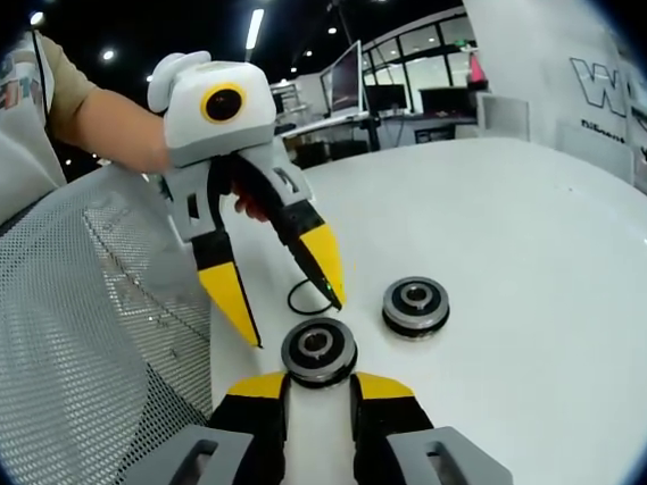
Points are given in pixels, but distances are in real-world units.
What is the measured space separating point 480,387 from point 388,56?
422.9 centimetres

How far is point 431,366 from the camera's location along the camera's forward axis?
0.113 metres

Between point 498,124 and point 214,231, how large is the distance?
1.841 meters

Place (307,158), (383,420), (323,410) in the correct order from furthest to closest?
(307,158)
(323,410)
(383,420)

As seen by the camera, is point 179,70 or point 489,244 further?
point 489,244

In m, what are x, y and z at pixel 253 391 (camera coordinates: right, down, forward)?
(-0.029, 0.062, 0.083)

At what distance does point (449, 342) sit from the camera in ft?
0.405

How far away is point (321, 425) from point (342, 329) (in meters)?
0.056

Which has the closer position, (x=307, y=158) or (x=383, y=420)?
(x=383, y=420)

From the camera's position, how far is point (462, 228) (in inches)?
8.91

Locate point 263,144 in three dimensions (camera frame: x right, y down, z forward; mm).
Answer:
(-43, -71, 160)

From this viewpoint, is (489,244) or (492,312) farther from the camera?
(489,244)

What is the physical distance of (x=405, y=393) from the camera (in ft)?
0.243

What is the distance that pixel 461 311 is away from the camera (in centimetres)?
14.0

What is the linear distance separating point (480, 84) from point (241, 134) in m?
2.454

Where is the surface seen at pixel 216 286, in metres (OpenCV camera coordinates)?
(-0.057, 0.023, 0.117)

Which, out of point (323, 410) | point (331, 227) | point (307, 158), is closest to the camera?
point (323, 410)

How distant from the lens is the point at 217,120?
0.121 m

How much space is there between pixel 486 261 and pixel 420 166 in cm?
32.9

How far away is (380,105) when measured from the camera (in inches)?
81.38

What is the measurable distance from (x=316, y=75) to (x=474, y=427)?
477.5cm

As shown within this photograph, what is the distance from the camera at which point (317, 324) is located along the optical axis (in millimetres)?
137

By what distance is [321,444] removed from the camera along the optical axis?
0.287ft
